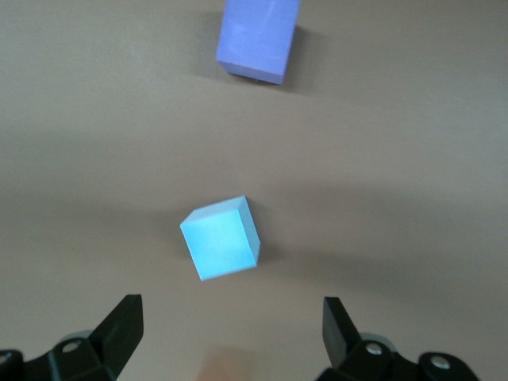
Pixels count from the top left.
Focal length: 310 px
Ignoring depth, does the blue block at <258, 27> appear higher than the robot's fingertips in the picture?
Yes
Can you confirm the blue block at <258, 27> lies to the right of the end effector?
Yes
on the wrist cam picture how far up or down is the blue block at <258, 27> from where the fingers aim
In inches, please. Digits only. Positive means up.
7.3
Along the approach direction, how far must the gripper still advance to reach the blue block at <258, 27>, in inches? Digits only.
4.5
